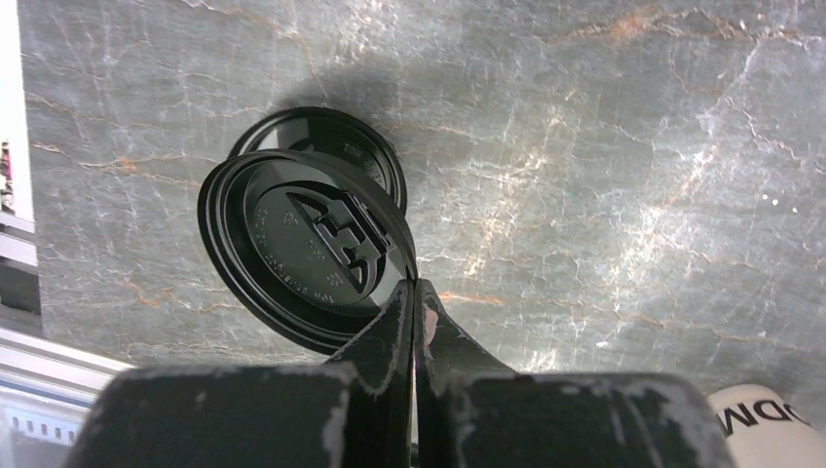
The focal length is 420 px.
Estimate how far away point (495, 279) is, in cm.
26.7
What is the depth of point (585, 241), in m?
0.25
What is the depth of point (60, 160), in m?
0.24
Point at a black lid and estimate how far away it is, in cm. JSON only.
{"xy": [302, 129], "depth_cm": 19.8}
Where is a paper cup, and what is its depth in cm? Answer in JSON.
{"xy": [772, 439], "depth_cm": 26.9}
